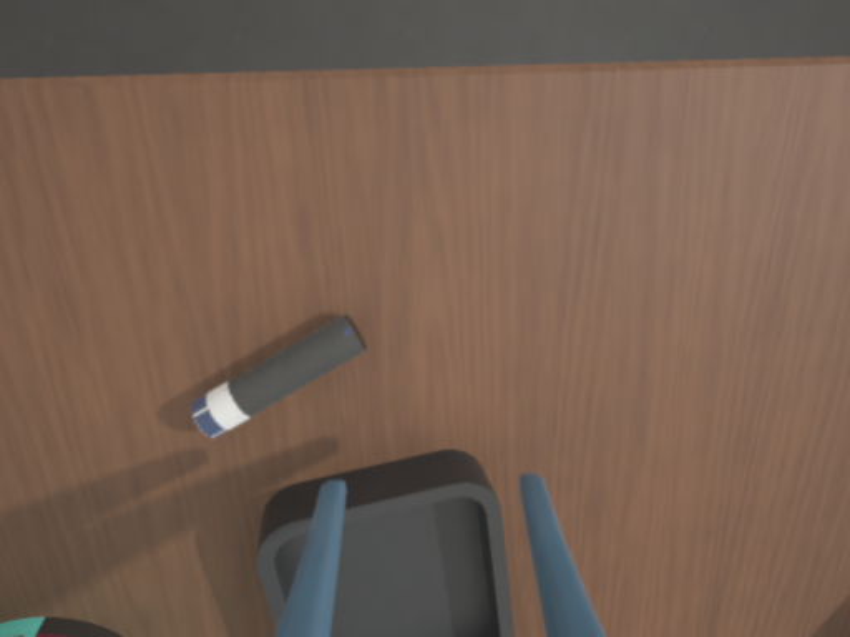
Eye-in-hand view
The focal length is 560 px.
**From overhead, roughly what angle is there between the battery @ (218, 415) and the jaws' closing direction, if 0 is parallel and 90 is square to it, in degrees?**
26

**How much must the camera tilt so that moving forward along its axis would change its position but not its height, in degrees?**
67

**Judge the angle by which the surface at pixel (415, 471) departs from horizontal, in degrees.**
90

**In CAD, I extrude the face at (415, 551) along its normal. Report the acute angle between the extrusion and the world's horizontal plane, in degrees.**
90

